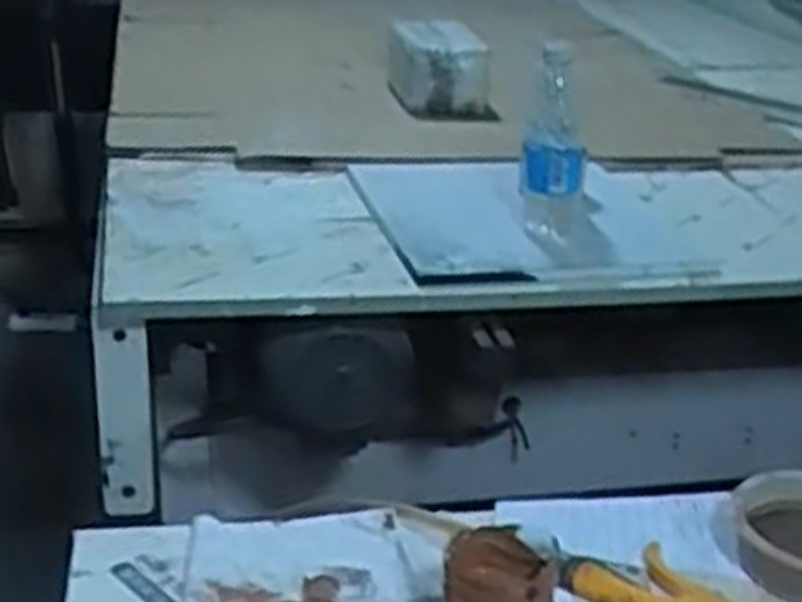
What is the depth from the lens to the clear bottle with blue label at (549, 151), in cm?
131.8
